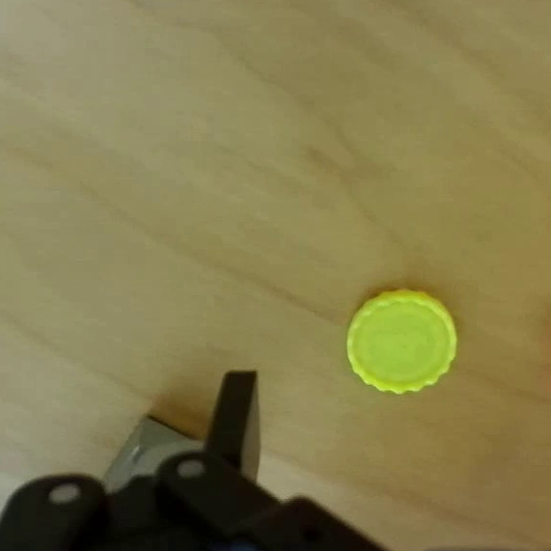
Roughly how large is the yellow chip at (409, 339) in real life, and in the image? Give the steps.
Actual size ≈ 3.1 cm
Edges: (348, 348), (456, 334)
Size in the image = √((456 − 348)² + (348 − 334)²) = 109 px
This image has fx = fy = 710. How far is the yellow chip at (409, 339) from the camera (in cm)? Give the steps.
Depth = focal length × actual size / size in the image = 710 × 3.1 / 109 = 20.2 cm
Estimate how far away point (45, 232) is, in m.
0.20
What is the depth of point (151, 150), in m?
0.19
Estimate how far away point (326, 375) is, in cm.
21.7
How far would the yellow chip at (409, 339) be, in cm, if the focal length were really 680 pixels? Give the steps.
Depth = focal length × actual size / size in the image = 680 × 3.1 / 109 = 19.3 cm
